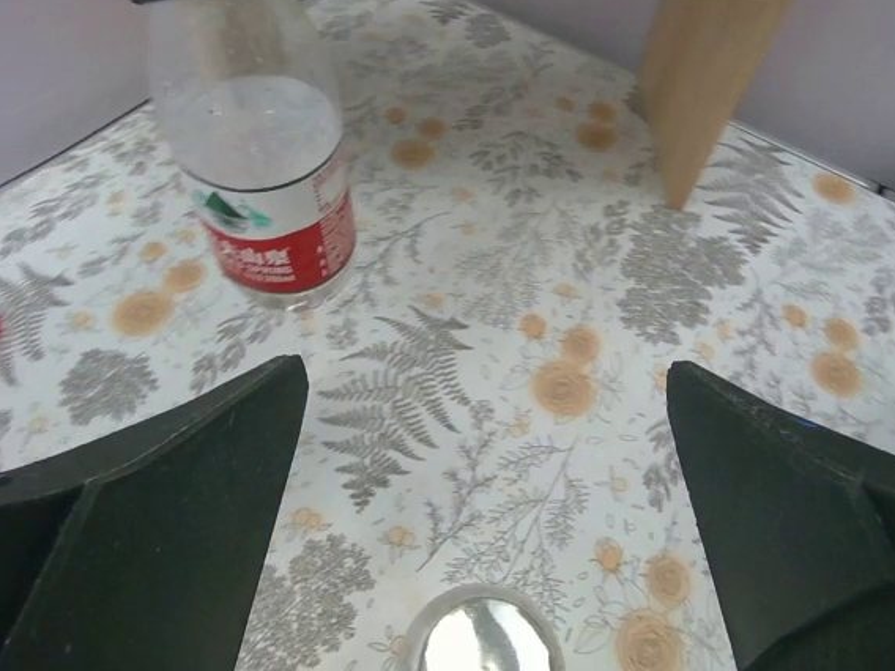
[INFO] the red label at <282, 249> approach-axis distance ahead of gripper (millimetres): 86
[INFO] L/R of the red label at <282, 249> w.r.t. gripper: left
